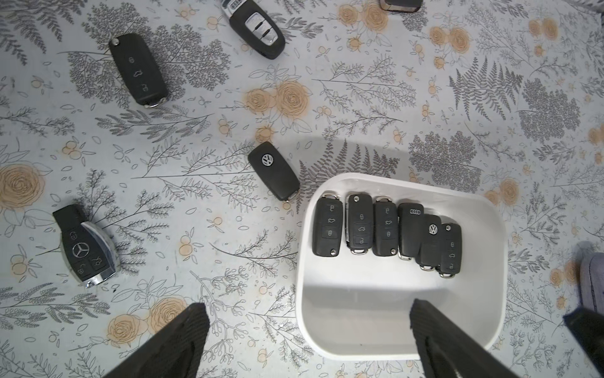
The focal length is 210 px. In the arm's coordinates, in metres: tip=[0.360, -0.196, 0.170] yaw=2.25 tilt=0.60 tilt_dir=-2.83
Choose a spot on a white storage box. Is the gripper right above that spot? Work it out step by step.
White storage box: pixel (357, 293)
Where the gripper would land: (273, 249)
Error right in the picture ≈ 0.105 m
Error up in the picture ≈ -0.056 m
Picture right, in the arm's axes = (cos(yaw), sin(yaw)) = (cos(2.25), sin(2.25)) = (-0.628, 0.778)
Picture up, in the arm's axes = (-sin(yaw), cos(yaw)) = (-0.778, -0.628)
Move = error right × picture right + error up × picture up = 0.105 × (-0.628, 0.778) + (-0.056) × (-0.778, -0.628) = (-0.022, 0.117) m
Target = tip + move = (0.360, -0.196) + (-0.022, 0.117) = (0.338, -0.079) m
Distance to move = √((-0.022)² + 0.117²) = 0.119 m
Lined up (within 0.02 m)? 0.119 ≥ 0.02, so no
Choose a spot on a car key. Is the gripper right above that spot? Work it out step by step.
Car key: pixel (384, 209)
Where the gripper would land: (273, 249)
Error right in the picture ≈ 0.138 m
Error up in the picture ≈ 0.043 m
Picture right, in the arm's axes = (cos(yaw), sin(yaw)) = (cos(2.25), sin(2.25)) = (-0.628, 0.778)
Picture up, in the arm's axes = (-sin(yaw), cos(yaw)) = (-0.778, -0.628)
Move = error right × picture right + error up × picture up = 0.138 × (-0.628, 0.778) + 0.043 × (-0.778, -0.628) = (-0.120, 0.080) m
Target = tip + move = (0.360, -0.196) + (-0.120, 0.080) = (0.240, -0.116) m
Distance to move = √((-0.120)² + 0.080²) = 0.144 m
Lined up (within 0.02 m)? 0.144 ≥ 0.02, so no
